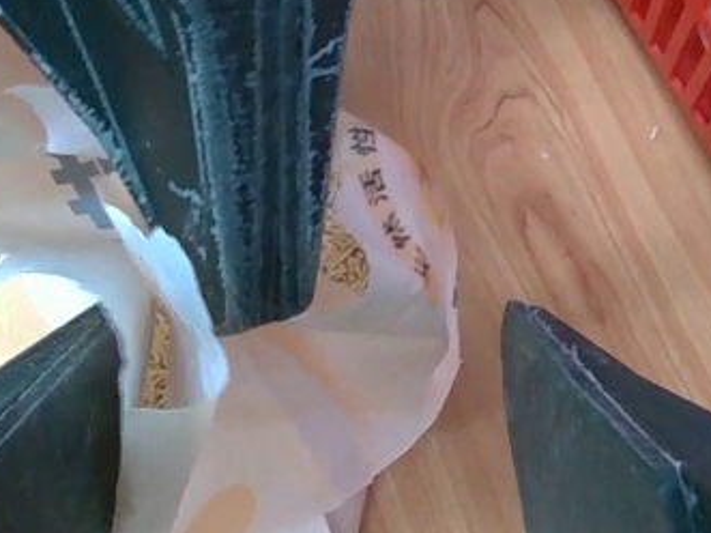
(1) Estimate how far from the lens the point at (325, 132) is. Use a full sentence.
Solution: Looking through the camera, the point at (325, 132) is about 100 mm away.
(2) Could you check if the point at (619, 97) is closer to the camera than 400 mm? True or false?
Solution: True
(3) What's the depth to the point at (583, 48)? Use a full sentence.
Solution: In camera coordinates, the point at (583, 48) has a depth of 345 mm.
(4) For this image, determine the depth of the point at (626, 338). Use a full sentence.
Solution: The point at (626, 338) is at a depth of 315 mm.
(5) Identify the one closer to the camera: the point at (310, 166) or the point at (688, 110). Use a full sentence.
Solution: Between the point at (688, 110) and the point at (310, 166), the nearer to the camera turns out to be the point at (310, 166).
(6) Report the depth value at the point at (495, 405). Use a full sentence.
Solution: The depth of the point at (495, 405) is 310 mm.
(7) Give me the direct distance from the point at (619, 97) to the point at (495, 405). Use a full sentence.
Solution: A straight line from the point at (619, 97) to the point at (495, 405) would be 122 mm long.
